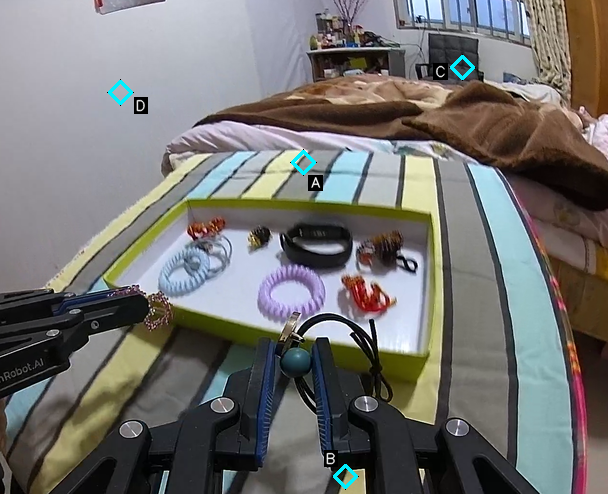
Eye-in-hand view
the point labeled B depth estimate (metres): 0.125
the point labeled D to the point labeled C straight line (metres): 2.368
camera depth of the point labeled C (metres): 1.840
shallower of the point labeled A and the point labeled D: point labeled A
